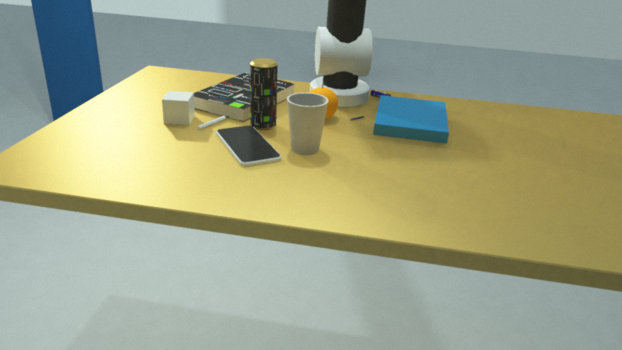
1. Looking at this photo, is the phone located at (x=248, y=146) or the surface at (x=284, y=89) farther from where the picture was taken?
The surface at (x=284, y=89) sits farther back.
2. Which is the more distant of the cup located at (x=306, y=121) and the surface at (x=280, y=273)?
The surface at (x=280, y=273), it's more distant.
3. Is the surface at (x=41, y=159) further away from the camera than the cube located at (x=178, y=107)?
No
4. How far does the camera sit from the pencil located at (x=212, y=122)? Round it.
The depth is 1.06 m.
